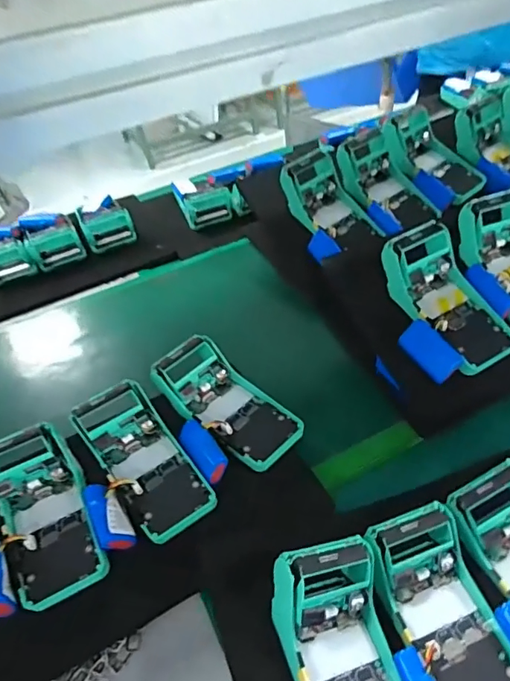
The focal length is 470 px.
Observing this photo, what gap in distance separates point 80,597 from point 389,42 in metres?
0.483

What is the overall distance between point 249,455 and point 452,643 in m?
0.258

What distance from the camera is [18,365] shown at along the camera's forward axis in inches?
32.42

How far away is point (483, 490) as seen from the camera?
365 millimetres

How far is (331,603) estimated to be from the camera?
1.084 feet

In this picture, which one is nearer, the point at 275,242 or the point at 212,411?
the point at 212,411

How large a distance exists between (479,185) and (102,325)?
0.654 meters

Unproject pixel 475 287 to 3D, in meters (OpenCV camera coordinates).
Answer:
(0.254, -0.059, 0.528)

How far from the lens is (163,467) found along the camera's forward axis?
1.615 ft

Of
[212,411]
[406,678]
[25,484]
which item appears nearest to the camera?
[406,678]

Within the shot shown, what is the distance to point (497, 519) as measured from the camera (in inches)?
14.15

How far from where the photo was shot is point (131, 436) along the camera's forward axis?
1.677 feet

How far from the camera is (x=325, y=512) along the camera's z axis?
0.448m

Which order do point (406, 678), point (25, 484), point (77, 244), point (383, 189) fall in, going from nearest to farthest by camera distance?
point (406, 678), point (25, 484), point (383, 189), point (77, 244)

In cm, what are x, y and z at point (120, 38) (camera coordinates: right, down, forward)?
(-5.7, -13.1, 24.9)

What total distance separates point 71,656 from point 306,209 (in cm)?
61.2

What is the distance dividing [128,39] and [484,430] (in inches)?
19.09

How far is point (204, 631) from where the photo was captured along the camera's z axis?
383 mm

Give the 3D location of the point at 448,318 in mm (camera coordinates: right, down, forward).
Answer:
(219, -23, 518)

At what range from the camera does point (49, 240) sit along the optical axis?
32.48 inches

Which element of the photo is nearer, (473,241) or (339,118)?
(473,241)

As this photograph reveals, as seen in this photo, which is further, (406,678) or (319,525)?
(319,525)

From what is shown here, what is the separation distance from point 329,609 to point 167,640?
0.159 meters
